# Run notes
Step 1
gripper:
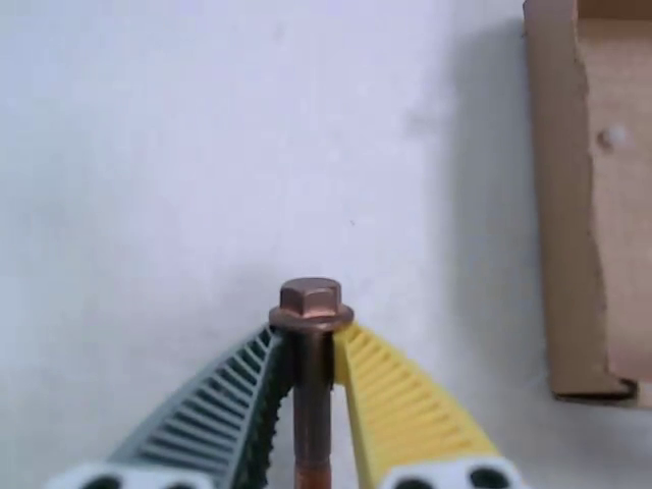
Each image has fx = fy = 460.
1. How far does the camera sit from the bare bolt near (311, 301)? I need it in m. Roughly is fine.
0.12
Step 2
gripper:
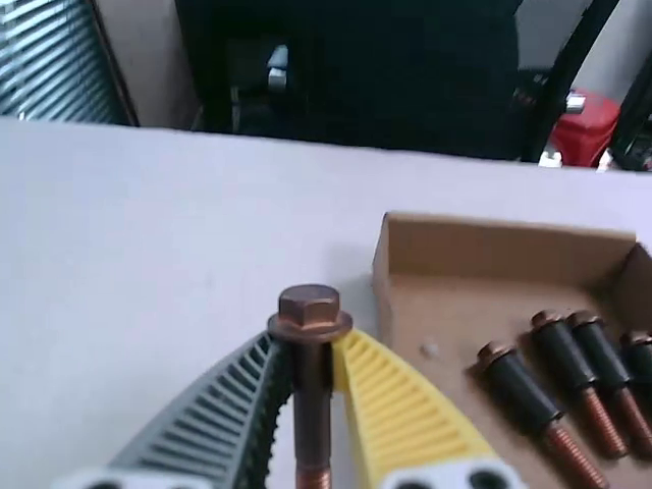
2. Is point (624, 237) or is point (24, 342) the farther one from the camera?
point (624, 237)
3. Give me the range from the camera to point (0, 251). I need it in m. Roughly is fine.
0.28
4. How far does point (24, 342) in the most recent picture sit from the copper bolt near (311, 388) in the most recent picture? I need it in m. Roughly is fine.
0.19
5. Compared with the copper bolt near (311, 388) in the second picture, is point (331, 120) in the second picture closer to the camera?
no
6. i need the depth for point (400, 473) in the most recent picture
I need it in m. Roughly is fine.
0.08
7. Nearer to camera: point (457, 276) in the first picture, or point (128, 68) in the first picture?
point (457, 276) in the first picture
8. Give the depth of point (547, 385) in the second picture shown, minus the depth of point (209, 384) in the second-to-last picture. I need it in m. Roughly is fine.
0.16
